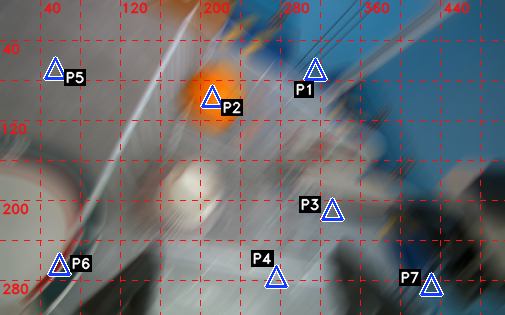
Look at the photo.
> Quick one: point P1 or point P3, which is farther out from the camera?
point P1
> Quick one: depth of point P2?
approx. 0.304 m
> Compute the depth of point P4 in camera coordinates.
approx. 0.320 m
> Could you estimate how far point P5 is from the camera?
approx. 0.250 m
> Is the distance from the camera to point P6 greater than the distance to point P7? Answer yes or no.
no
